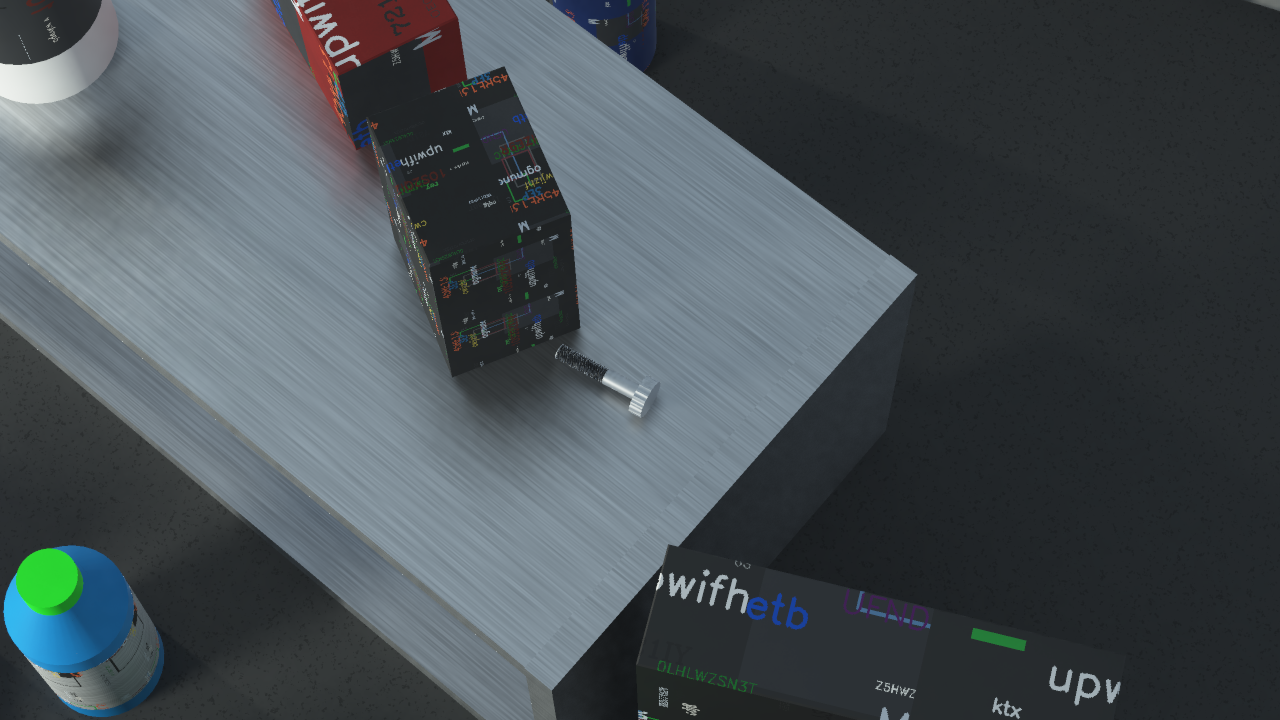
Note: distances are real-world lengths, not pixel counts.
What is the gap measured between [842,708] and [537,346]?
24.8cm

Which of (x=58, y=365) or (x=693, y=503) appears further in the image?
(x=58, y=365)

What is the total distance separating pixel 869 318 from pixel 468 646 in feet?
0.981

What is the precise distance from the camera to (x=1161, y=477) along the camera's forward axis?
1.460 m

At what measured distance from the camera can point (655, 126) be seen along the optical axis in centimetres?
131.0

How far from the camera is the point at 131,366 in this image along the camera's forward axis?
4.839ft

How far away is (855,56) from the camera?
156.1cm

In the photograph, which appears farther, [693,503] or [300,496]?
[300,496]

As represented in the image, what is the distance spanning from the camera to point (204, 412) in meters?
1.464

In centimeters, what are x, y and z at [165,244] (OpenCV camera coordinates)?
(-22.9, -5.6, 128.9)

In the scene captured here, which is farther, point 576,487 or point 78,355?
point 78,355

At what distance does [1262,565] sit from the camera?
1.440 meters

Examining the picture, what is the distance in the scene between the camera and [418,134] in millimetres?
1167

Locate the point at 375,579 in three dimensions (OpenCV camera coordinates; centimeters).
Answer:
(-14.1, 11.7, 142.7)

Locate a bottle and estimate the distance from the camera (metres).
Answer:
[84, 630], 1.315 metres

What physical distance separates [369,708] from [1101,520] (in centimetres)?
40.7

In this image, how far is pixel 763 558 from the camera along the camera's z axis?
4.651ft

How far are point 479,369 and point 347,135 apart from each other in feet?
0.463
